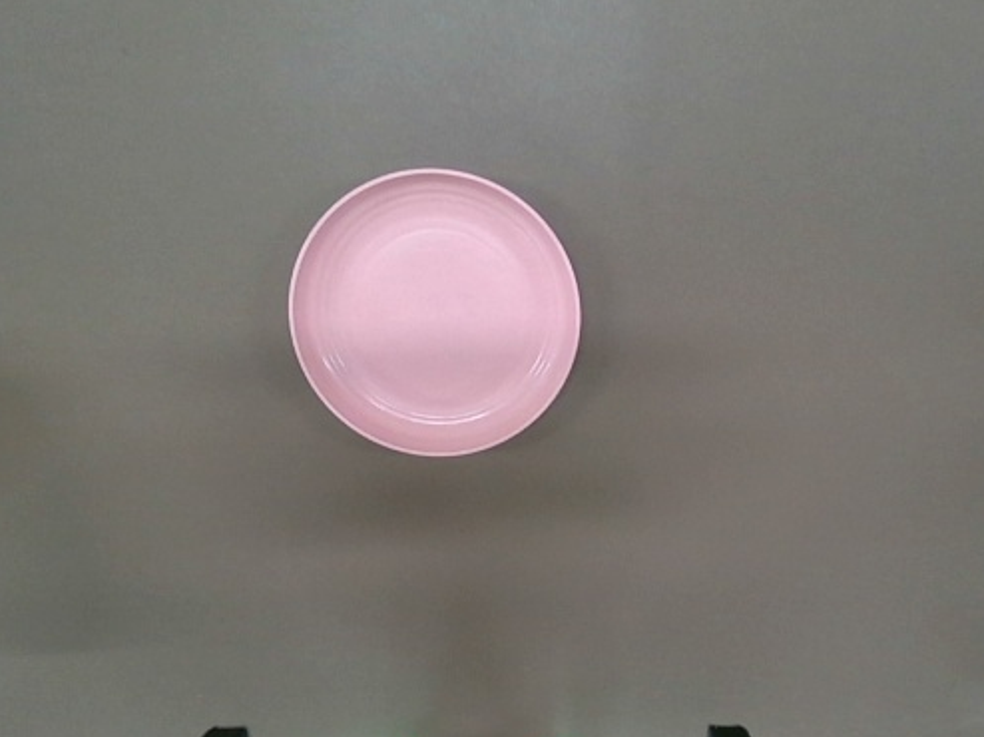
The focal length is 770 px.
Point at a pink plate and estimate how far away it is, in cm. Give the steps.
Pixel: (433, 291)
Endpoints: (289, 312), (578, 312)
Apparent size = 578 − 289 = 289 px
True size ≈ 19.8 cm
Depth = focal length × true size ÷ apparent size = 770 × 19.8 ÷ 289 = 52.8 cm
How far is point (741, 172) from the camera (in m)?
0.524
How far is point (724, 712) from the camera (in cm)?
68.8
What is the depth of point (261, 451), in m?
0.580
